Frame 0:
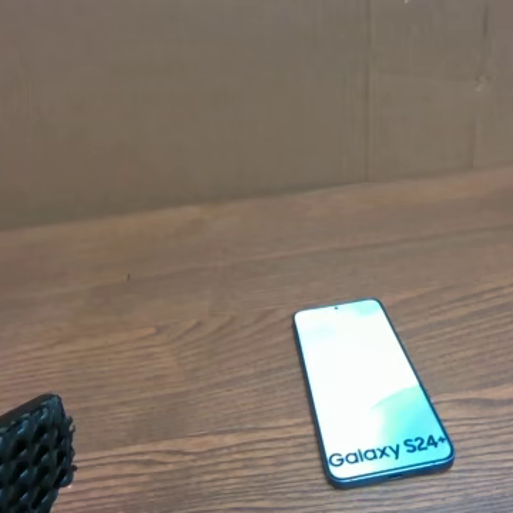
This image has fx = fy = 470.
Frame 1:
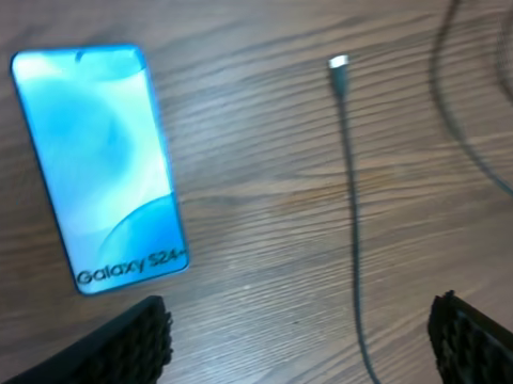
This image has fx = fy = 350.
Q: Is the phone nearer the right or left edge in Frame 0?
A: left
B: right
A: B
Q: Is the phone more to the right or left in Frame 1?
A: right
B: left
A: B
